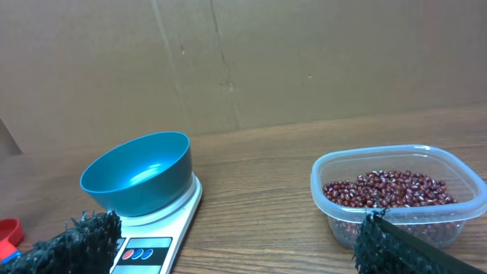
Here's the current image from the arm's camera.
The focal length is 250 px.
If something struck the white scale at (154, 231) on its right as seen in the photo, would the white scale at (154, 231) move toward the edge or the middle of the frame?
a) the middle
b) the edge
Answer: b)
Moving the white scale at (154, 231) away from the photo's centre by pushing: which side is the pusher on, right or left?
a) right
b) left
Answer: a)
